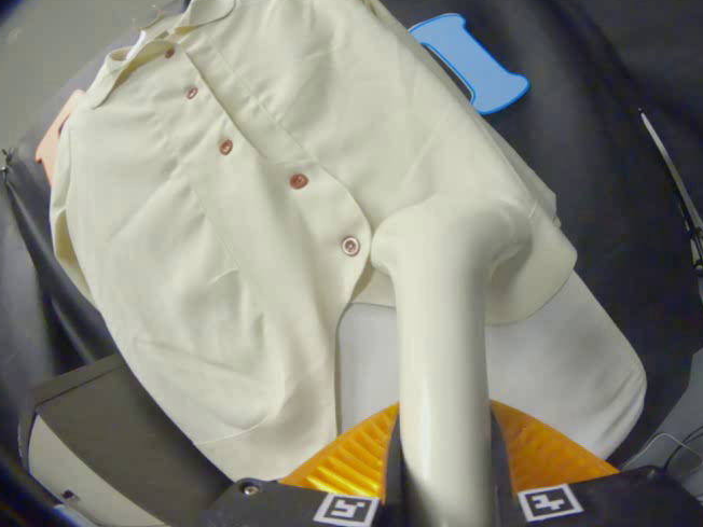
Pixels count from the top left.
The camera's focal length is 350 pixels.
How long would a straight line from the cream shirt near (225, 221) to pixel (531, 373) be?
277 millimeters
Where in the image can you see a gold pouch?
I don't see the gold pouch anywhere in the frame.
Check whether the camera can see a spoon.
no
